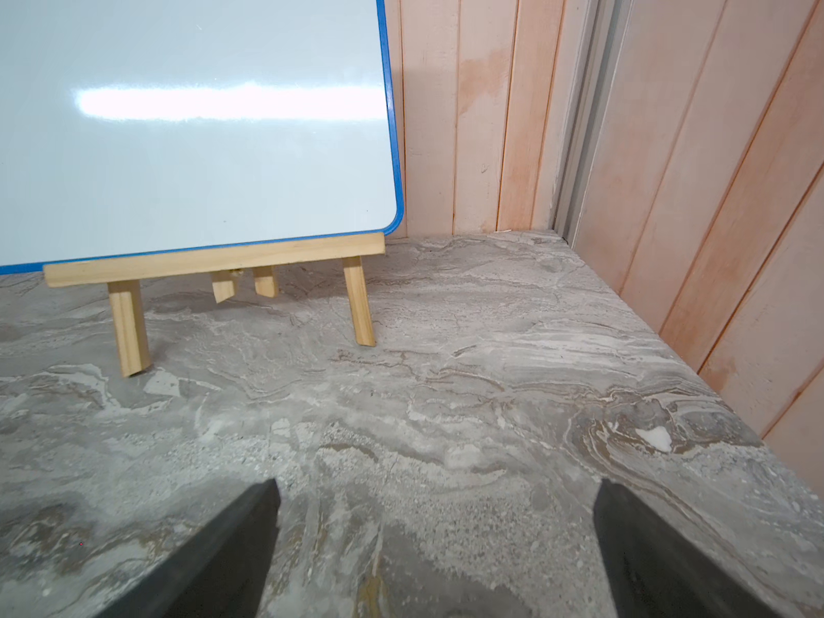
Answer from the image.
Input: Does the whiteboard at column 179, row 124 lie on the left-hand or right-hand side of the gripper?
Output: left
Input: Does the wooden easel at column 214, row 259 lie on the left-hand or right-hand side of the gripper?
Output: left
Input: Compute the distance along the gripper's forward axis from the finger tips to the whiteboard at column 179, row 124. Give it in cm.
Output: 20.1 cm
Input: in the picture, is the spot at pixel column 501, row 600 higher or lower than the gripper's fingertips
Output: lower
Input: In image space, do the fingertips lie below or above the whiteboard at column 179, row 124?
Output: below
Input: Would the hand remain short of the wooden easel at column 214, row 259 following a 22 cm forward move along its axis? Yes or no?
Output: no
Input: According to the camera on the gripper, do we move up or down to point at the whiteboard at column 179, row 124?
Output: up
